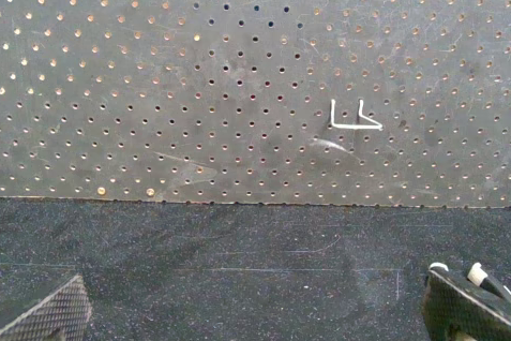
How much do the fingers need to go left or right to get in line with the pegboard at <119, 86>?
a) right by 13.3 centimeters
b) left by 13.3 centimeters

b

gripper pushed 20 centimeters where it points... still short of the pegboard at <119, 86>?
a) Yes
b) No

a

